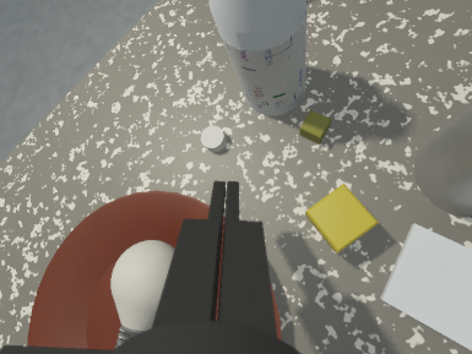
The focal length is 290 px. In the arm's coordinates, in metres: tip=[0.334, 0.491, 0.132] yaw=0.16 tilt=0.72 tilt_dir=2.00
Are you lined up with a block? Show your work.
Block: at (340, 218)
Going straight down, the gripper lands at: (247, 202)
Error right in the picture ≈ 0.074 m
Error up in the picture ≈ -0.015 m
Picture right, in the arm's axes = (cos(yaw), sin(yaw)) = (cos(0.16), sin(0.16)) = (0.987, 0.159)
Picture up, in the arm's axes = (-sin(yaw), cos(yaw)) = (-0.159, 0.987)
Move = error right · picture right + error up · picture up = 0.074 · (0.987, 0.159) + (-0.015) · (-0.159, 0.987) = (0.075, -0.003) m
New position = tip + move = (0.334, 0.491) + (0.075, -0.003) = (0.409, 0.488) m
Length of the move = √(0.075² + (-0.003)²) = 0.075 m
Lined up (within 0.02 m)? 0.075 ≥ 0.02, so no
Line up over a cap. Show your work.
Cap: at (213, 139)
Going straight down, the gripper lands at: (247, 202)
Error right in the picture ≈ -0.029 m
Error up in the picture ≈ 0.058 m
Picture right, in the arm's axes = (cos(yaw), sin(yaw)) = (cos(0.16), sin(0.16)) = (0.987, 0.159)
Picture up, in the arm's axes = (-sin(yaw), cos(yaw)) = (-0.159, 0.987)
Move = error right · picture right + error up · picture up = -0.029 · (0.987, 0.159) + 0.058 · (-0.159, 0.987) = (-0.038, 0.053) m
New position = tip + move = (0.334, 0.491) + (-0.038, 0.053) = (0.296, 0.544) m
Length of the move = √((-0.038)² + 0.053²) = 0.065 m
Lined up before moving (within 0.02 m)? 0.065 ≥ 0.02, so no
